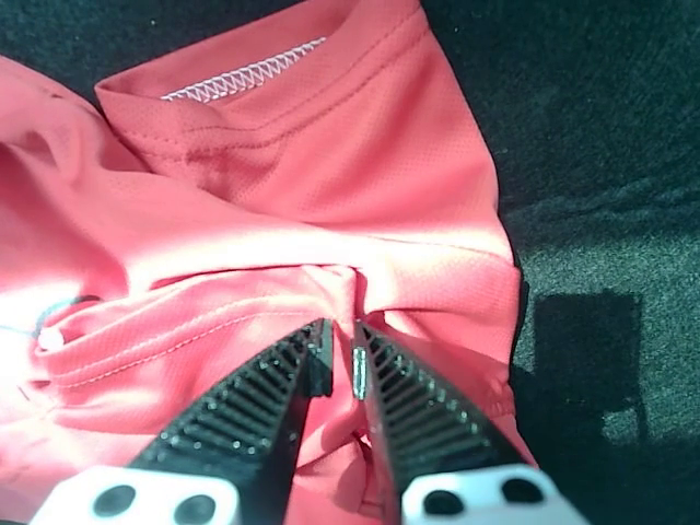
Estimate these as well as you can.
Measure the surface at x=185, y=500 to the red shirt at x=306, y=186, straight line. They're about 9.7 cm apart.
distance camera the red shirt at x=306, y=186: It's about 15.1 cm away.
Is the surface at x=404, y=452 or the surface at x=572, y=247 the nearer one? The closer one is the surface at x=404, y=452.
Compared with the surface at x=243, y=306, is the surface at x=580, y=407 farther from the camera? Yes.
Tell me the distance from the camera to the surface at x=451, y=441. Close to 8.9 cm.
